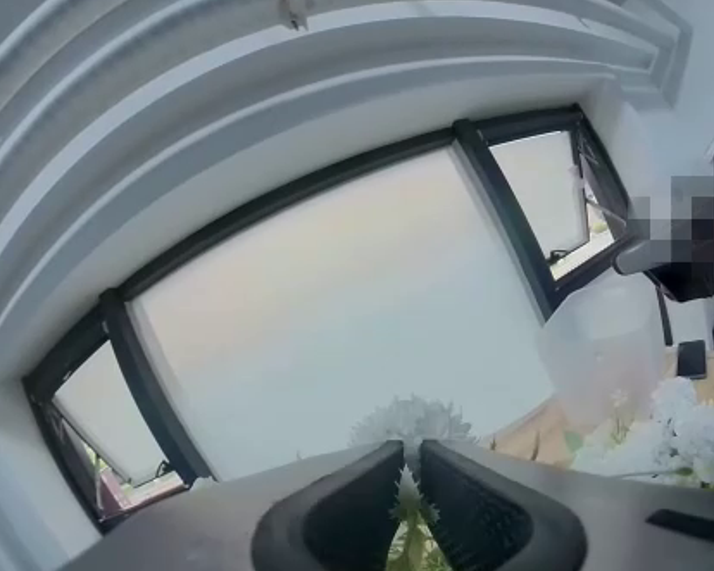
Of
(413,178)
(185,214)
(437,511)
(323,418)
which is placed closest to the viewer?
(437,511)

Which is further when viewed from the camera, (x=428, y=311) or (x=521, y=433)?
(x=428, y=311)

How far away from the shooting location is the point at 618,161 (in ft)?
3.228

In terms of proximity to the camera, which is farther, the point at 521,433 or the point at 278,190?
the point at 278,190

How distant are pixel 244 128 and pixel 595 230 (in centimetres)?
195.8

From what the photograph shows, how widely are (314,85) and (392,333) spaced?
905 millimetres

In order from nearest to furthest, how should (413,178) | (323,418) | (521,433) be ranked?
(521,433) → (323,418) → (413,178)

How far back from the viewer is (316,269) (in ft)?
3.298

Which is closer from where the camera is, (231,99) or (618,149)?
(231,99)

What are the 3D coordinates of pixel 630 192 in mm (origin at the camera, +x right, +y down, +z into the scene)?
(1533, -603, 982)

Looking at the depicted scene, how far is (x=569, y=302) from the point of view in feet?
1.901

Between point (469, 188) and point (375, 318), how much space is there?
2.354ft

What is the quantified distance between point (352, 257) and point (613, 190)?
1579mm

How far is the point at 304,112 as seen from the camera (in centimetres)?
71.5

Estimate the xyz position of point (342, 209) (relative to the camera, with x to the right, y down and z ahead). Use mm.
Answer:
(-62, -303, 1038)

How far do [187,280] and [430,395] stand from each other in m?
1.076

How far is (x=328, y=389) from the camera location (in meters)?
0.948

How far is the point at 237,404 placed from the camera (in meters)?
0.935

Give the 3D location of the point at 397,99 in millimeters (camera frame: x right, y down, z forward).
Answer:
(110, -608, 755)

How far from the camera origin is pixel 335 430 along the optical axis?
927 millimetres

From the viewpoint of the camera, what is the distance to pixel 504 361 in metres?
0.965

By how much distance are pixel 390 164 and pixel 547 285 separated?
85.5 cm

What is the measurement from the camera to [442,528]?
7.7 centimetres
